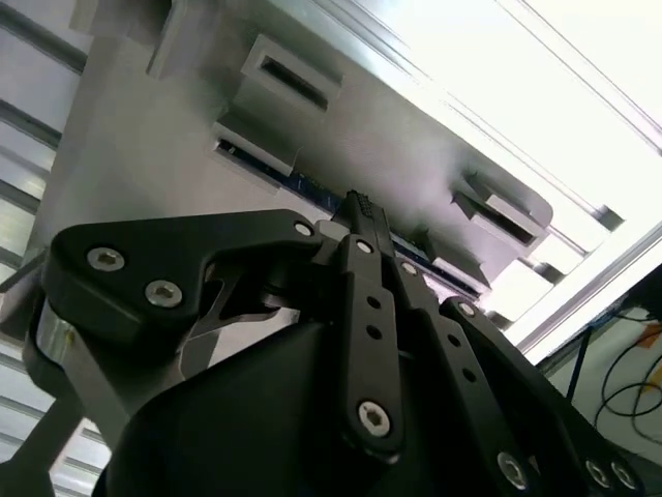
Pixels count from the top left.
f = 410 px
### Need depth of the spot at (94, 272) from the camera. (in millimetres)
Approximately 72 mm.

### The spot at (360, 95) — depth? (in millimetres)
174 mm.

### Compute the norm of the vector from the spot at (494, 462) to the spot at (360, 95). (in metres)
Close to 0.15 m.

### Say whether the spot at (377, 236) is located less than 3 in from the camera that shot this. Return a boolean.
false

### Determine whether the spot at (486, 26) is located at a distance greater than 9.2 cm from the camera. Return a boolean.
true

